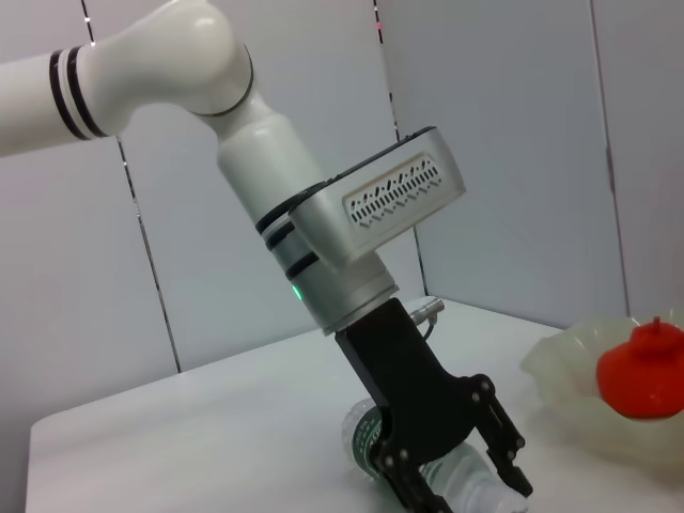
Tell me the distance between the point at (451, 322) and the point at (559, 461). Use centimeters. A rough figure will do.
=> 40 cm.
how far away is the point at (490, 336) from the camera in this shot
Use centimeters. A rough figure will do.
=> 81 cm.
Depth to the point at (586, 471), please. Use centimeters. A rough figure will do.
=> 48 cm.
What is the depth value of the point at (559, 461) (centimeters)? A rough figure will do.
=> 51 cm.
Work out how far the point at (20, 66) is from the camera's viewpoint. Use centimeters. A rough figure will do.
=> 47 cm.
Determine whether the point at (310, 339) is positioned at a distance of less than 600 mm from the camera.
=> No.
